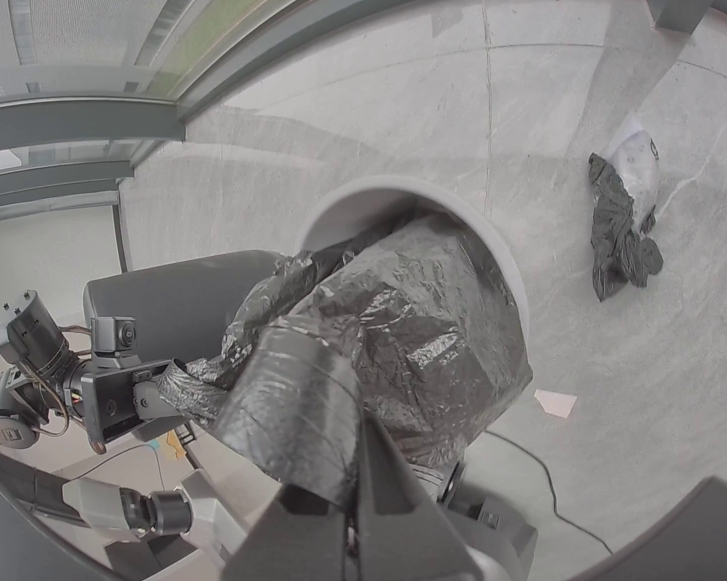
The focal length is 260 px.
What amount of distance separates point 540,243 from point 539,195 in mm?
66

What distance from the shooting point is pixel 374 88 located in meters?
0.388

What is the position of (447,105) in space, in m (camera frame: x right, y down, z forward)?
(0.133, -0.281, 0.336)

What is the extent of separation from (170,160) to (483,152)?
4.607 ft

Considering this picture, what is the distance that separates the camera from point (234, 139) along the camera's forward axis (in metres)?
0.656

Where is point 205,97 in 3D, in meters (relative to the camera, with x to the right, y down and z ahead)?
(-0.522, -0.641, 0.642)

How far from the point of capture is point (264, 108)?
21.74 inches

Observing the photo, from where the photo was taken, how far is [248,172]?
650mm

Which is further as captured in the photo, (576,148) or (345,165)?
(345,165)

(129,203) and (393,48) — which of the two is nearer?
(393,48)

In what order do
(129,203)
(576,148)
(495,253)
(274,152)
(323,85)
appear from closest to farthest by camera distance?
(495,253) → (576,148) → (323,85) → (274,152) → (129,203)

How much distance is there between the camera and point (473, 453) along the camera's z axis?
468 millimetres

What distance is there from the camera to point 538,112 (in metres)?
0.272

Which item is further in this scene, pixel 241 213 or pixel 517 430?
pixel 241 213

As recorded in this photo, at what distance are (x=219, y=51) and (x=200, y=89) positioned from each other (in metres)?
0.209

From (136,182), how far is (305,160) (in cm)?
210.6

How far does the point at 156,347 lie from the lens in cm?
33.5

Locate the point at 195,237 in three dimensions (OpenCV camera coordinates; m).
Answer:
(-0.718, -0.224, 0.975)

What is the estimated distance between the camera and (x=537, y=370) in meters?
0.369

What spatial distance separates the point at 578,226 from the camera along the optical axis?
0.949ft

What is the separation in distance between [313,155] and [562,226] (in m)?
0.474

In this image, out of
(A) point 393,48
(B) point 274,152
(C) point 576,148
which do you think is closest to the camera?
(C) point 576,148

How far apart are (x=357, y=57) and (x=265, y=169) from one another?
355mm
